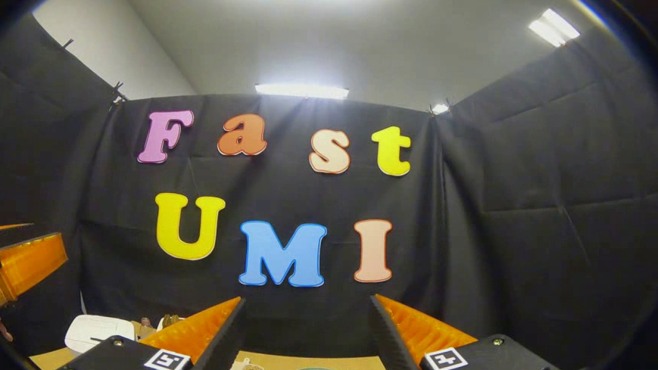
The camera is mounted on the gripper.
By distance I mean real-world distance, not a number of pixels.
dist the spot at (246, 357) to the spot at (316, 275):
0.503 meters
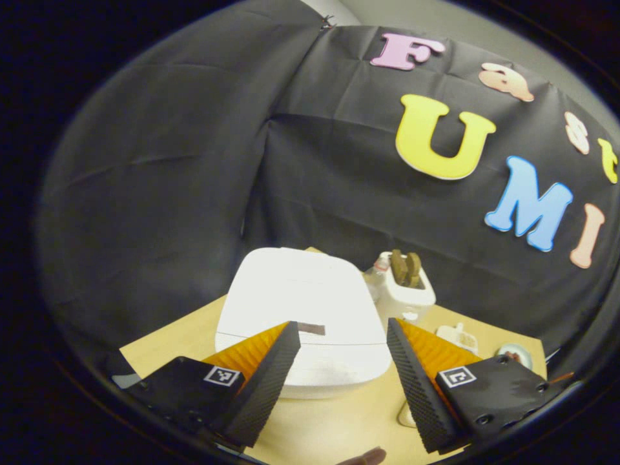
dist the spot at (446, 254) to the spot at (454, 247):
0.040 meters
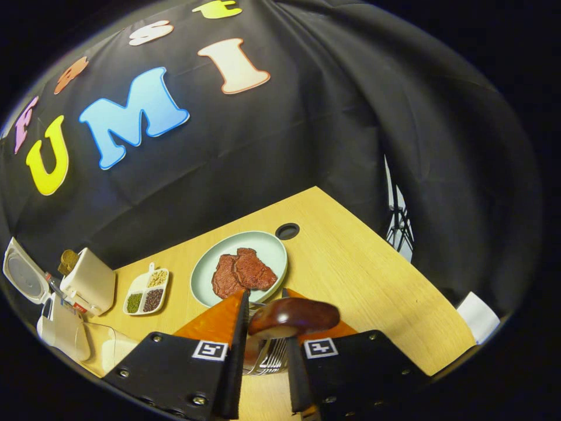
dist the spot at (115, 134) to the spot at (235, 197):
0.492 meters
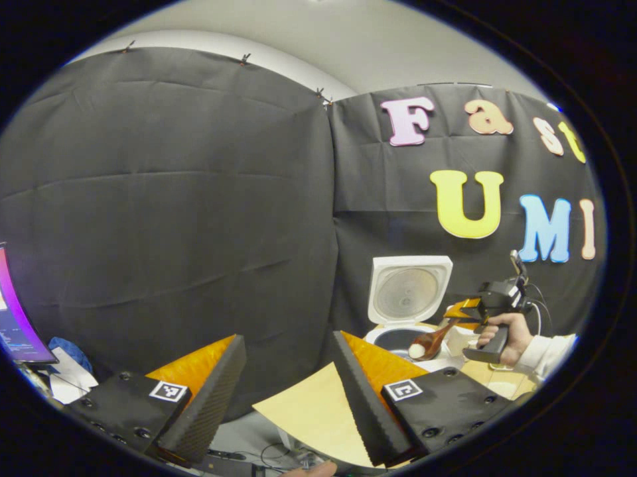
dist the spot at (157, 169) to the spot at (413, 167):
1.102 meters
